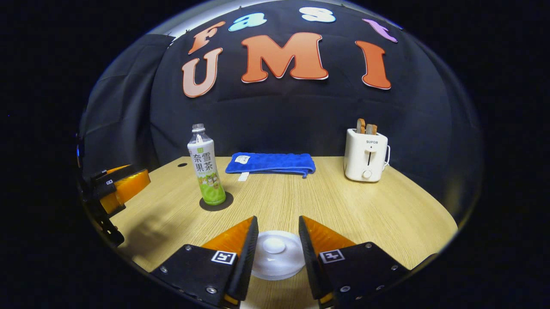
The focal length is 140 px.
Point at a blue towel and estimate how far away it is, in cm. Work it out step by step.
Position in the image: (266, 163)
Endpoints: (228, 164), (314, 166)
Size in the image = √((314 − 228)² + (166 − 164)²) = 86 px
Real size ≈ 34.5 cm
Depth = focal length × real size / size in the image = 140 × 34.5 / 86 = 56.2 cm
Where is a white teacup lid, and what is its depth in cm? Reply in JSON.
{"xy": [279, 248], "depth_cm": 11.7}
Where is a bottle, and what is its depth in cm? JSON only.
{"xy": [201, 143], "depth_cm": 24.1}
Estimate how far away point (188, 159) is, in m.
0.68
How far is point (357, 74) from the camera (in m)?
0.41
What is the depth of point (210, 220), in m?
0.24
